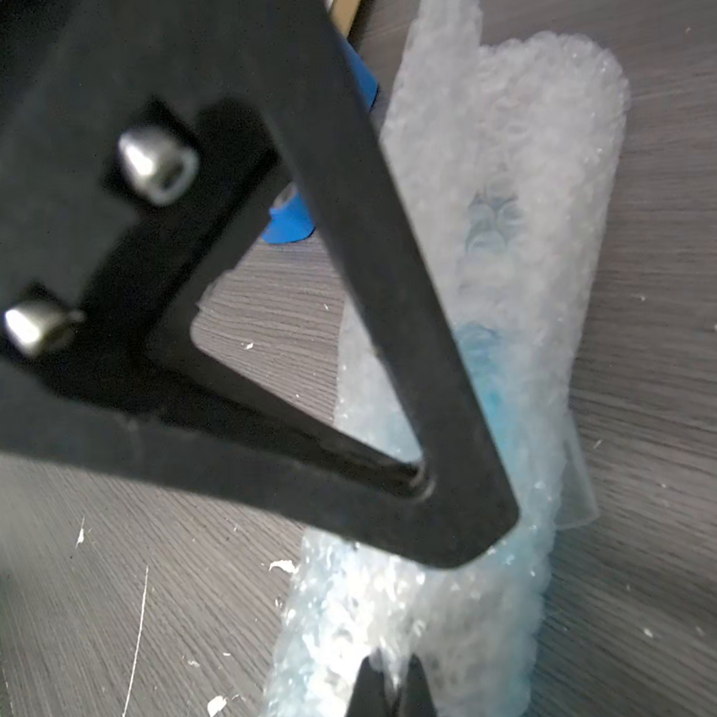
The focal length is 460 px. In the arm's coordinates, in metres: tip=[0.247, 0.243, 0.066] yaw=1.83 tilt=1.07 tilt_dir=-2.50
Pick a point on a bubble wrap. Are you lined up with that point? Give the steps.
Bubble wrap: at (504, 129)
Where the gripper would land if lowered vertically: (511, 678)
Offset right in the picture: about 0.037 m
Offset up in the picture: about 0.140 m
Picture right, in the arm's axes = (cos(yaw), sin(yaw)) = (cos(1.83), sin(1.83)) = (-0.256, 0.967)
Picture up, in the arm's axes = (-sin(yaw), cos(yaw)) = (-0.967, -0.256)
Move = offset right * picture right + offset up * picture up = 0.037 * (-0.256, 0.967) + 0.140 * (-0.967, -0.256) = (-0.145, 0.000) m
New position = tip + move = (0.247, 0.243) + (-0.145, 0.000) = (0.102, 0.243) m
Length of the move = sqrt((-0.145)^2 + 0.000^2) = 0.145 m
Lined up (within 0.02 m)? 0.145 >= 0.02, so no
